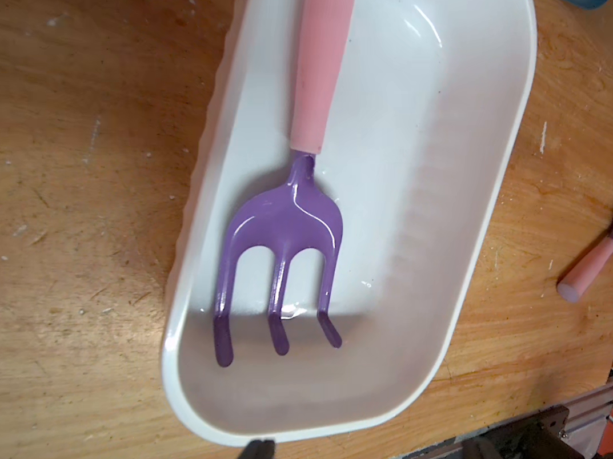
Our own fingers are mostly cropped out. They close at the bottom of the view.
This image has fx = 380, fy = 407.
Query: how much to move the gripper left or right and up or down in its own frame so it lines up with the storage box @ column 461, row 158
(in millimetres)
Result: right 63 mm; up 21 mm
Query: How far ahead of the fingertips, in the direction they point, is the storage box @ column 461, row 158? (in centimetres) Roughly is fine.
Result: about 18 cm
